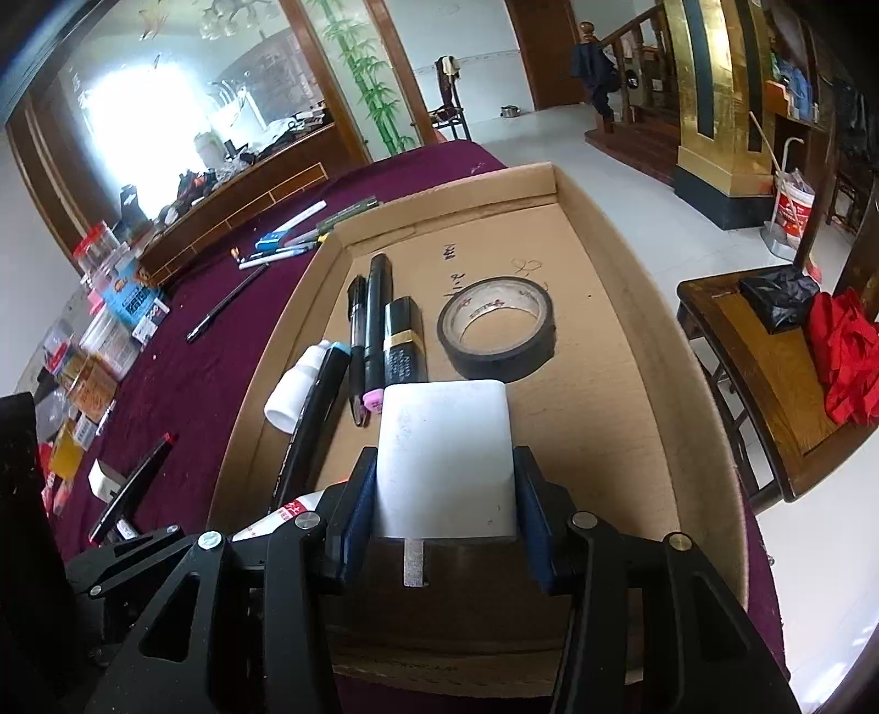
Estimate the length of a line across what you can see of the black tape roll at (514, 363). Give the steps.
Physical size ≈ 5.7 cm
Edges: (437, 329), (555, 329)
Size in the image = 555 - 437 = 118 px
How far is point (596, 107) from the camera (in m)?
2.004
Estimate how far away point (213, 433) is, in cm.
21.8
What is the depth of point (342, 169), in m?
0.984
